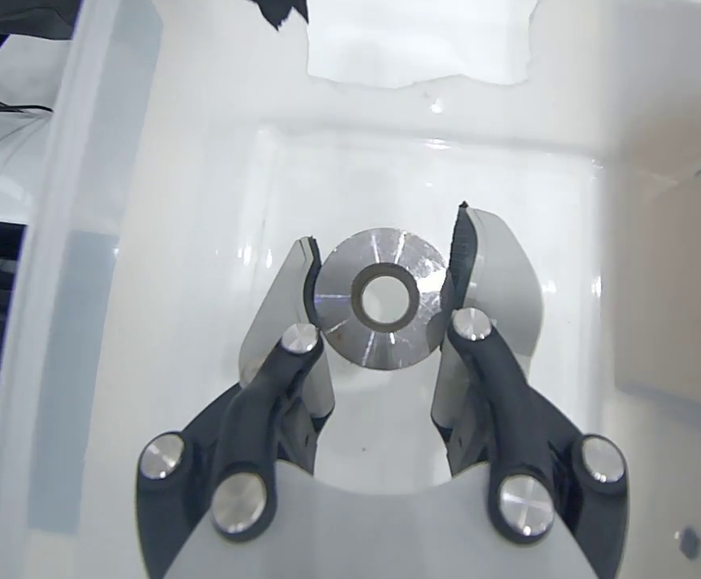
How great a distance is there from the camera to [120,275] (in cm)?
18.5

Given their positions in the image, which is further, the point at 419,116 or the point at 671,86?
the point at 419,116

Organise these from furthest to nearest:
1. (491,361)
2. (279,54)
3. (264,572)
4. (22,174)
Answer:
(22,174) → (279,54) → (491,361) → (264,572)

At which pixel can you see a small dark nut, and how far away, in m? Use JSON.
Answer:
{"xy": [689, 542], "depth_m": 0.113}

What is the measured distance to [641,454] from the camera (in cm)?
14.2

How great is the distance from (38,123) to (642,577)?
0.642m

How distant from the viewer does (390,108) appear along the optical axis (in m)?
0.158

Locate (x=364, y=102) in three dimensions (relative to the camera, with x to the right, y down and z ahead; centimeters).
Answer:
(0.5, -8.0, 15.7)

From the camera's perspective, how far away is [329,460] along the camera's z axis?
17.8cm

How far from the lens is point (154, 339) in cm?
18.4

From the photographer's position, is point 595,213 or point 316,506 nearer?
point 316,506

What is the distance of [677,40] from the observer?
0.297ft

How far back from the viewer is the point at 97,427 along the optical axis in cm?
18.4

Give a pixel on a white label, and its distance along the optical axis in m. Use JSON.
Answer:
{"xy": [414, 34], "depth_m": 0.111}

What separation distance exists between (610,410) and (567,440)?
0.116 metres

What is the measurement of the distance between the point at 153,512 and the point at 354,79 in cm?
14.2

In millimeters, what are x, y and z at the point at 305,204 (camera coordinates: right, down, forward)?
(-22, -40, 181)

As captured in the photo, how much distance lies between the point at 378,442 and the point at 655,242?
145 mm

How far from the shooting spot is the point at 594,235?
0.167 m
